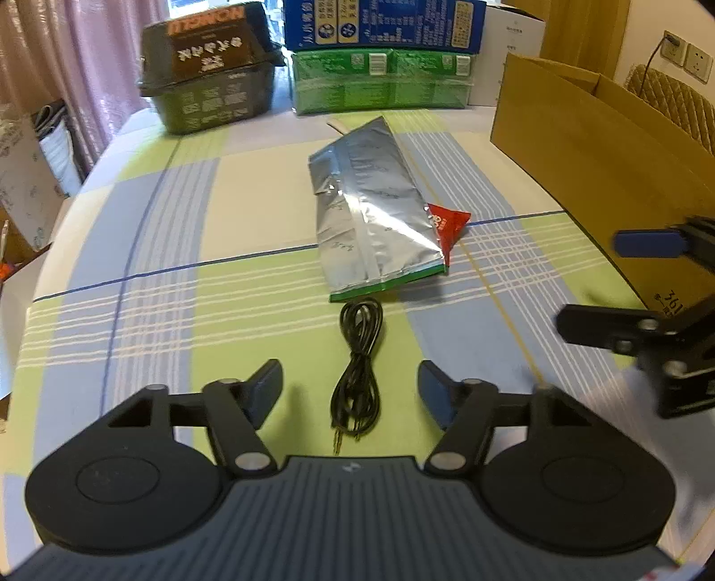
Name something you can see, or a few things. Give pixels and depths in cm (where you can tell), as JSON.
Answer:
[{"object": "blue carton", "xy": [384, 22], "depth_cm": 33.0}, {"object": "coiled black cable", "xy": [357, 371]}, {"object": "red packet", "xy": [449, 225], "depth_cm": 25.4}, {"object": "open cardboard box", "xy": [603, 156], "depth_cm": 22.7}, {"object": "dark food tub", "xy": [209, 67], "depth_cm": 32.0}, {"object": "silver foil bag", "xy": [370, 209], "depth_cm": 22.5}]

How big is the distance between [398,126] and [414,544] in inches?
17.29

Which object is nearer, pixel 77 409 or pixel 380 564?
pixel 380 564

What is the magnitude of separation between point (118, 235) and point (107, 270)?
1.83 inches

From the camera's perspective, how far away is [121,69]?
2.928 feet

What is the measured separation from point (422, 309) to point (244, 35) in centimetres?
38.5

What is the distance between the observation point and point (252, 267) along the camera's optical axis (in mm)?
247

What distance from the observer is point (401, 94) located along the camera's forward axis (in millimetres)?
413

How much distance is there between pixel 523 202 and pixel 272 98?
36.8cm

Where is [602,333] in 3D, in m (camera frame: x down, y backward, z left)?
(0.020, -0.114, -0.108)

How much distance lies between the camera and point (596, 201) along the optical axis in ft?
0.834

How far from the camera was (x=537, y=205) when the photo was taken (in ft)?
0.998

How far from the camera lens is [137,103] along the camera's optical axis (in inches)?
41.07

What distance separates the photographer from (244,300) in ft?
0.746

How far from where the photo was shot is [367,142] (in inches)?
10.54

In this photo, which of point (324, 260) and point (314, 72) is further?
point (314, 72)

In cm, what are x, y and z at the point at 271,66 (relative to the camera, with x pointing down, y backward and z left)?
(-29.0, -36.5, 10.7)
